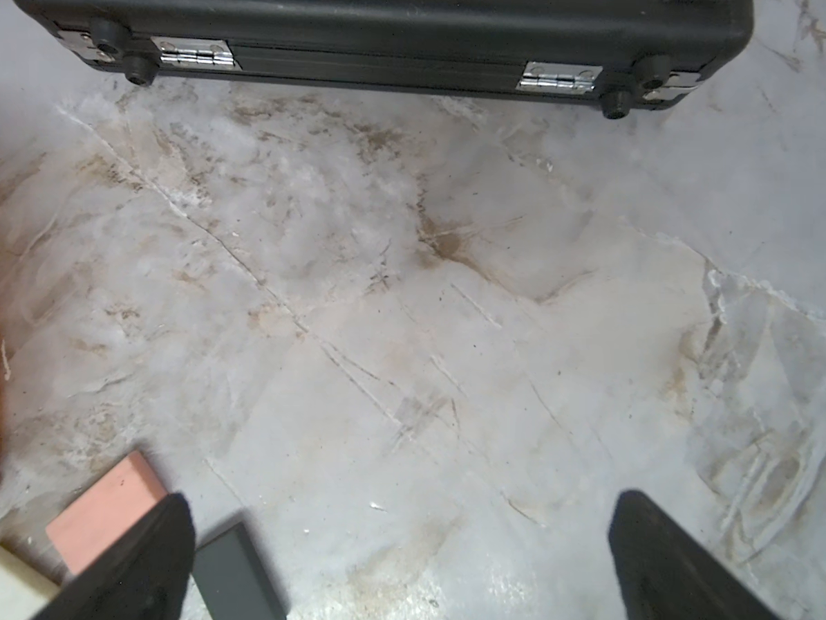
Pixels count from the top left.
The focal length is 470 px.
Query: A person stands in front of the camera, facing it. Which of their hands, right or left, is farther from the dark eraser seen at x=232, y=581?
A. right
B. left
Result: B
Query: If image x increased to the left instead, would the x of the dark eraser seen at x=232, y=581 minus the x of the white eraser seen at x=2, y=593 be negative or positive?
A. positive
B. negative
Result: B
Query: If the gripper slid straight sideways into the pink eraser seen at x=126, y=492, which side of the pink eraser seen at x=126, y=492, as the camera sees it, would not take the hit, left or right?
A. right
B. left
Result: B
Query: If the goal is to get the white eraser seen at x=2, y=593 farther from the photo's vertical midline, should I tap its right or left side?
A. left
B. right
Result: B
